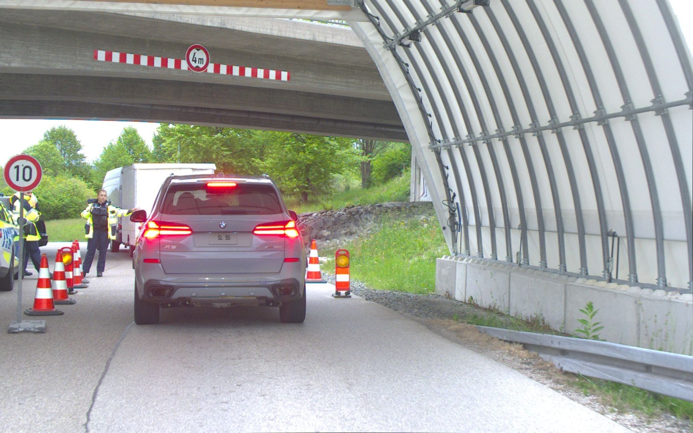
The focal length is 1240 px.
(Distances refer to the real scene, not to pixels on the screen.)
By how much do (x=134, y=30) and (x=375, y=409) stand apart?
23.8m

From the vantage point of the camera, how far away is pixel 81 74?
31.5 meters

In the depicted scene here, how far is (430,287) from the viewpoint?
21.4m

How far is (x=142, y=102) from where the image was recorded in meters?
38.3

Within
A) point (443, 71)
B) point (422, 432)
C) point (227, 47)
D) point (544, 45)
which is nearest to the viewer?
point (422, 432)

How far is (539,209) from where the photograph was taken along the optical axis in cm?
1649

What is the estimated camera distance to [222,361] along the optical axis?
11.4 m

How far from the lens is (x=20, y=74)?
35036 mm

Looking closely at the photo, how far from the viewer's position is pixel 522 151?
16.5 m

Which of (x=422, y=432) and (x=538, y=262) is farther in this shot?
(x=538, y=262)

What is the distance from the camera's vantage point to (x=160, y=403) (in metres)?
9.01

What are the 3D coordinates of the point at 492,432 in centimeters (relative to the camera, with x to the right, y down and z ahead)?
(96, 142, 804)

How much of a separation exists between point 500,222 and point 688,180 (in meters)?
6.32

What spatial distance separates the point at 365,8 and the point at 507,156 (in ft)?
13.6

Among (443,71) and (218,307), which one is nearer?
(218,307)

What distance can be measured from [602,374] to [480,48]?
23.4 feet

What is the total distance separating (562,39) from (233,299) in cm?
459

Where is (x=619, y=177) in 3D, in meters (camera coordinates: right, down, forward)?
(3.00, -0.37, 13.47)

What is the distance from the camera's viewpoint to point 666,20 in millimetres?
11255

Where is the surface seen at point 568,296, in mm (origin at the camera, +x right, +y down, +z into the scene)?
(2638, 980, 14545)

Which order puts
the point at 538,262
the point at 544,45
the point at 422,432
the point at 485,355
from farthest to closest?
the point at 538,262
the point at 544,45
the point at 485,355
the point at 422,432

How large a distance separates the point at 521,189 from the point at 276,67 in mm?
17995

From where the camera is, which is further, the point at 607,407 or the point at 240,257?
the point at 240,257
